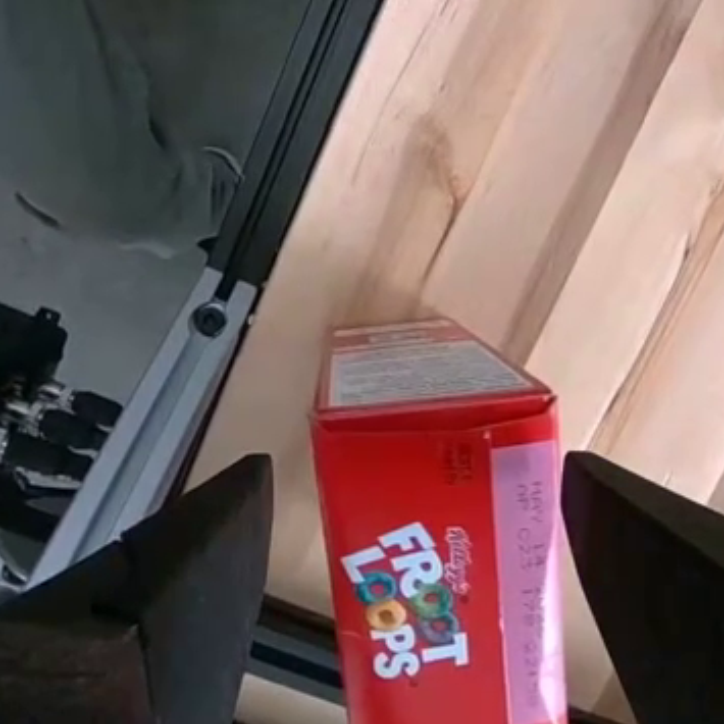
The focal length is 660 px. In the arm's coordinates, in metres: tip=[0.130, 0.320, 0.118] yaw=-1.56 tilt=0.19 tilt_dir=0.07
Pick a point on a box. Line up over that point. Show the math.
Box: pixel (435, 417)
Where the gripper would land: (424, 471)
Error right in the image ≈ 0.002 m
Error up in the image ≈ 0.009 m
Image right, in the arm's axes = (cos(yaw), sin(yaw)) = (cos(-1.56), sin(-1.56)) = (0.011, -1.000)
Image up, in the arm's axes = (-sin(yaw), cos(yaw)) = (1.000, 0.011)
Move = error right × image right + error up × image up = 0.002 × (0.011, -1.000) + 0.009 × (1.000, 0.011) = (0.009, -0.002) m
New position = tip + move = (0.130, 0.320) + (0.009, -0.002) = (0.139, 0.318) m
Distance to move = √(0.009² + (-0.002)²) = 0.009 m
Lined up already (within 0.02 m)? 0.009 < 0.02, so yes
